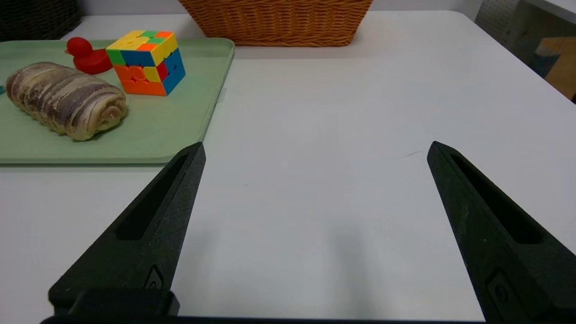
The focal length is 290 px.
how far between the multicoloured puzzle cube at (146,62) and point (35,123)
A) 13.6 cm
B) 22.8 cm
A
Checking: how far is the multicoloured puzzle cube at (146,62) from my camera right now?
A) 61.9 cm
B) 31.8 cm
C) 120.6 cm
B
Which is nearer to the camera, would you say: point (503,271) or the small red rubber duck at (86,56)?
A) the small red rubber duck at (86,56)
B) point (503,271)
B
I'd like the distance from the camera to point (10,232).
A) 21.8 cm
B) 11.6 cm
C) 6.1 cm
A
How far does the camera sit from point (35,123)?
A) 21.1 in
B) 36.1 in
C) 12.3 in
C
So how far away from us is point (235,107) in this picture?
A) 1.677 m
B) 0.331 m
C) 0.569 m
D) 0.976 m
B
